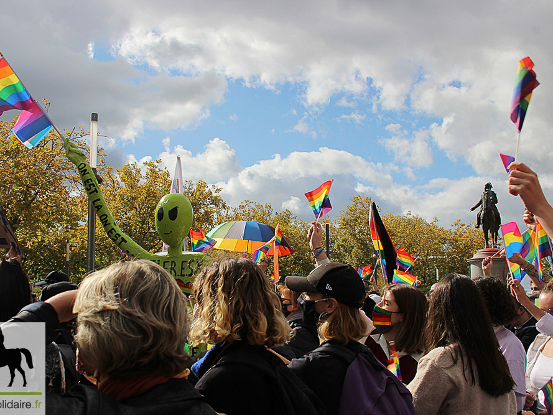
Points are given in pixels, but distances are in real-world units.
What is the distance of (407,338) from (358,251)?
3601cm

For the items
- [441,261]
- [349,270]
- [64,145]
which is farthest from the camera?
[441,261]

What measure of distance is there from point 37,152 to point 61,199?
2.09 m

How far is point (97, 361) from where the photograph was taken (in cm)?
143

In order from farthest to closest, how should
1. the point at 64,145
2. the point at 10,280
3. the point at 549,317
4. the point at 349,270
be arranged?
the point at 64,145, the point at 549,317, the point at 349,270, the point at 10,280

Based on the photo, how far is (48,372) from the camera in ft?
5.90

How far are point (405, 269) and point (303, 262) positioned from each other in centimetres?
2774

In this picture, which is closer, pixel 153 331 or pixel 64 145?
pixel 153 331

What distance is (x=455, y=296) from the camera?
2.65 metres

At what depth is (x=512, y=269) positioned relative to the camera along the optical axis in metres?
5.83

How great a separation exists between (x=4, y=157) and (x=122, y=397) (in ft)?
61.2

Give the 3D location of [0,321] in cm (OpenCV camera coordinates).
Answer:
(-133, 55, 217)

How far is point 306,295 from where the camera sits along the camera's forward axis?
2840 mm

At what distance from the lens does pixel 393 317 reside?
3066mm

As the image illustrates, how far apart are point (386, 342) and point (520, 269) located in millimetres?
4381

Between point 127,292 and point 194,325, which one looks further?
point 194,325

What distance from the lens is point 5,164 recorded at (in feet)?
55.7

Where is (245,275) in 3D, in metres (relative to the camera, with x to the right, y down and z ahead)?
(-0.16, 0.34, 2.29)

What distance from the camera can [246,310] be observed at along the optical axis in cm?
221

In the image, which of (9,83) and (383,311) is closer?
(383,311)

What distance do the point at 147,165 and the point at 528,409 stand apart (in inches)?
1057

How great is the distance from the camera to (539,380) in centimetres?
353

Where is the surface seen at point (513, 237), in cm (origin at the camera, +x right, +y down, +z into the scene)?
(351, 45, 691)
